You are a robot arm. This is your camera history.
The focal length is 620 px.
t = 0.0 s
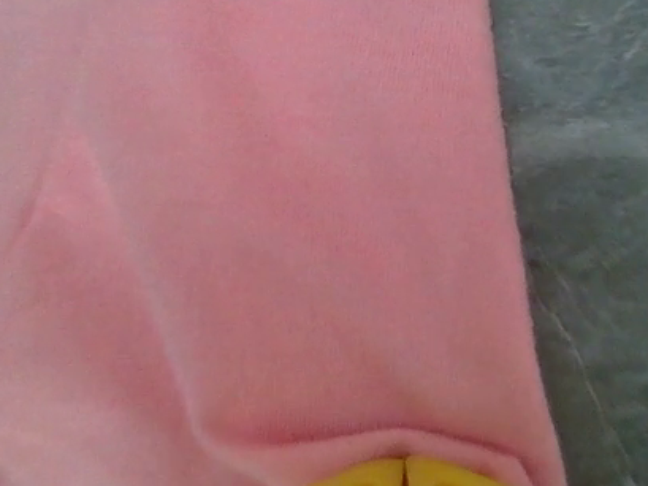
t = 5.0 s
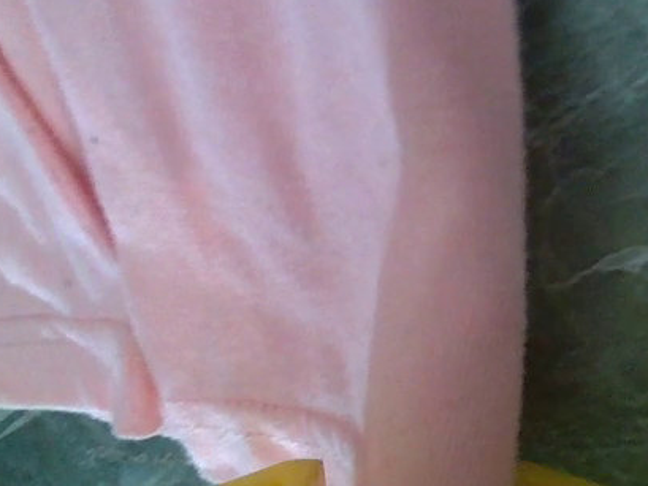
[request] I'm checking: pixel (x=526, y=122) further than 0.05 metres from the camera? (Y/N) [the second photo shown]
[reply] Y.
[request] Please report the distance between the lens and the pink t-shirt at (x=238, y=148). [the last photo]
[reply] About 0.09 metres.
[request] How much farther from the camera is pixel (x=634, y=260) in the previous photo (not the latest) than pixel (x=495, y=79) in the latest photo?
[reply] 0.02 metres.
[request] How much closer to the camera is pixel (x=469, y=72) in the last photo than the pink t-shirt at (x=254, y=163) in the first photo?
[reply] 0.04 metres.
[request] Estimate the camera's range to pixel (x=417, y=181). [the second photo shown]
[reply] About 0.07 metres.
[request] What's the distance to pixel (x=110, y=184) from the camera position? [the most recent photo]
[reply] About 0.11 metres.
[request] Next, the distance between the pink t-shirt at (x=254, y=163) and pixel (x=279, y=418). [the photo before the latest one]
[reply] About 0.04 metres.
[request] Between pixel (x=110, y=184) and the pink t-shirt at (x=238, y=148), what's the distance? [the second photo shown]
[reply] About 0.03 metres.
